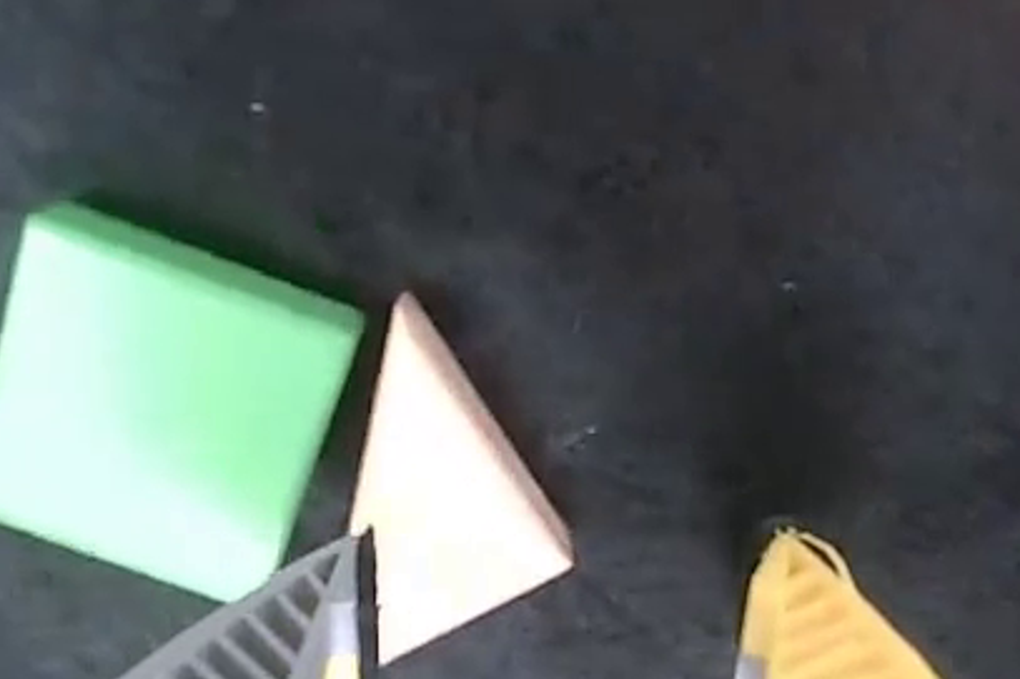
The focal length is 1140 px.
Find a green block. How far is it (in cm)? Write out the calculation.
Position in the image: (164, 382)
Endpoints: (96, 557), (202, 252)
Size in the image = sqrt((202 - 96)^2 + (557 - 252)^2) = 323 px
Real size ≈ 3.6 cm
Distance = focal length * real size / size in the image = 1140 * 3.6 / 323 = 12.7 cm
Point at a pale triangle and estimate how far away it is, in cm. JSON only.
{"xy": [469, 537], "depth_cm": 12.5}
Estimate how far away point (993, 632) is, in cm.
13.0
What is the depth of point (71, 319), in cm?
11.6
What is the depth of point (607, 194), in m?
0.114
